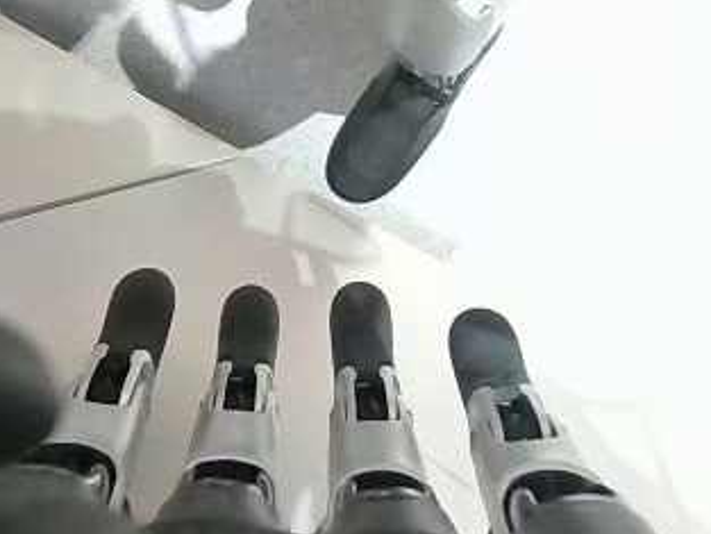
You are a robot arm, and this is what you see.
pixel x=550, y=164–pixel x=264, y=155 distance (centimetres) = 23
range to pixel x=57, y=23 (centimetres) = 56
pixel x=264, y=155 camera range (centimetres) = 57
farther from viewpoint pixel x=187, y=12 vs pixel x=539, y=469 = pixel x=187, y=12
